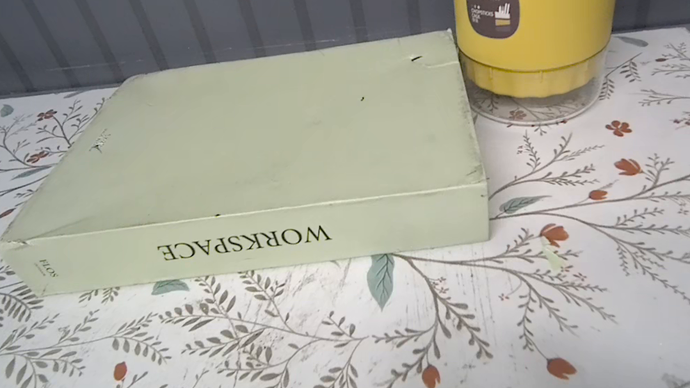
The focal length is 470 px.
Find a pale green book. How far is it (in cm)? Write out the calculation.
Position in the image: (307, 157)
Opposite edges: (38, 190), (474, 134)
Size in pixels = sqrt((474 - 38)^2 + (190 - 134)^2) = 440 px
Physical size ≈ 26.8 cm
Distance from the camera = focal length * physical size / size in pixels = 470 * 26.8 / 440 = 28.6 cm
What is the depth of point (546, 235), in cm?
26.6
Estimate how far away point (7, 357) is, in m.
0.25
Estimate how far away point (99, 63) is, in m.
0.54
